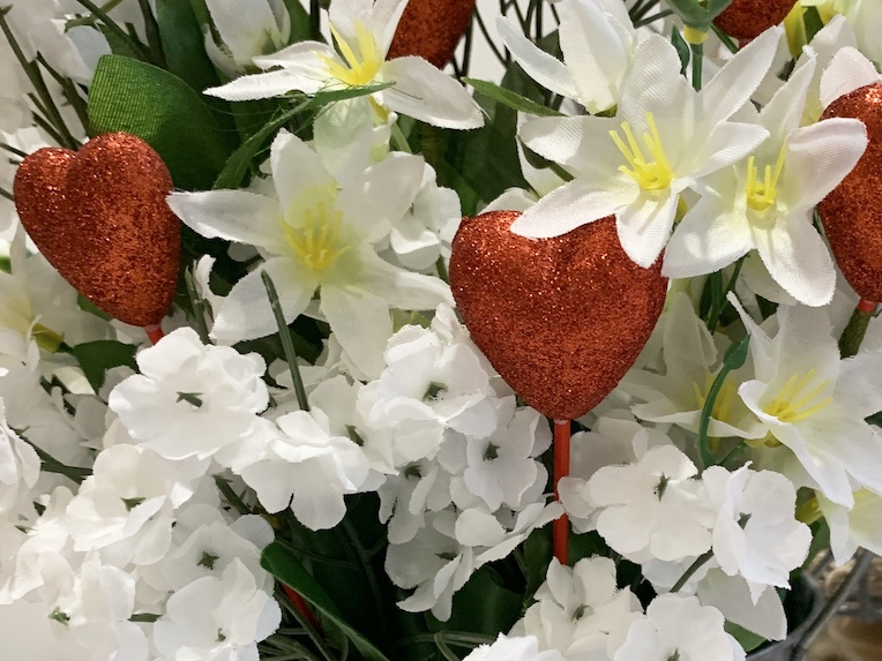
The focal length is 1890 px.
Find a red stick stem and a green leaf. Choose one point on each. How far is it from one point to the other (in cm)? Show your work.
Red stick stem: at (560, 477), depth ~ 46.5 cm
Green leaf: at (276, 126), depth ~ 44.3 cm
Difference across the image ~ 10.6 cm
Depth difference = 46.5 - 44.3 = 2.2 cm
Total distance = sqrt(difference across the image**2 + depth difference**2) = sqrt(10.6**2 + 2.2**2) = 10.8 cm
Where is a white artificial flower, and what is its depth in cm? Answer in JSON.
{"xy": [320, 246], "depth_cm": 45.7}
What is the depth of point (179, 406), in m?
0.419
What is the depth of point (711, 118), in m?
0.409
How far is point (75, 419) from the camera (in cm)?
51.0
